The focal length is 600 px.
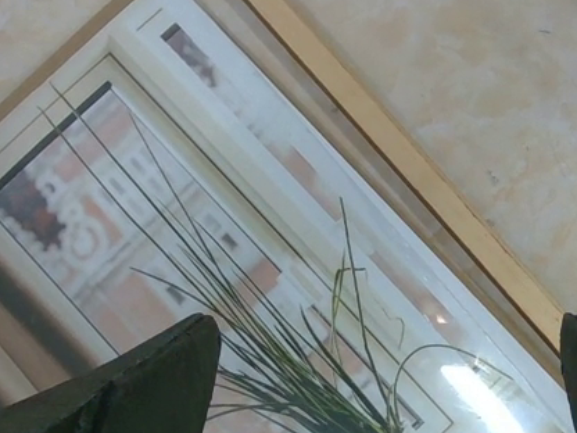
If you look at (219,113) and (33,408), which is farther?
(219,113)

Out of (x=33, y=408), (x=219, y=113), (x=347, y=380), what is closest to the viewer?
(x=33, y=408)

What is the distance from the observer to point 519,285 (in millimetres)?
316

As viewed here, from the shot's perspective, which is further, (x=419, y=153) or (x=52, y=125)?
(x=52, y=125)

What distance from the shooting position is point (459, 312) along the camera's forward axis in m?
0.321

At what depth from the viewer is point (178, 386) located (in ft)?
0.397

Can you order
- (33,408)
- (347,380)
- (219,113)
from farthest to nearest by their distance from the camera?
(219,113) > (347,380) > (33,408)

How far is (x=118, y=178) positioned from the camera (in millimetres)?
362

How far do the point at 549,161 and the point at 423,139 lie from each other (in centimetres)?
7.3

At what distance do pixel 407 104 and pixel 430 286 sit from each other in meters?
0.104

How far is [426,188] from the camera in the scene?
0.330m

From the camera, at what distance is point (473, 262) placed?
323mm

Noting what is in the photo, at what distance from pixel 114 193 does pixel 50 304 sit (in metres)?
0.073

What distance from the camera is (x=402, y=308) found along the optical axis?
0.327 metres

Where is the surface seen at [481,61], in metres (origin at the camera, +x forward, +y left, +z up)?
(0.335, -0.111, 0.089)

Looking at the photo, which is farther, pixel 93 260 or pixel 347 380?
pixel 93 260

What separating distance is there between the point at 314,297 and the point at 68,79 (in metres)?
0.190

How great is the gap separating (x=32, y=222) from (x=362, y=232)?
0.620 feet

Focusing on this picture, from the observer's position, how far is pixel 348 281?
1.095ft

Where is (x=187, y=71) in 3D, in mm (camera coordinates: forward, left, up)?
(361, 55, 83)

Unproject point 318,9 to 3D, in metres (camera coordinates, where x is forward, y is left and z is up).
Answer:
(0.354, -0.019, 0.120)

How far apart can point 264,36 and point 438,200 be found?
13.8 centimetres

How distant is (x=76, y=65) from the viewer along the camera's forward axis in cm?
37.3
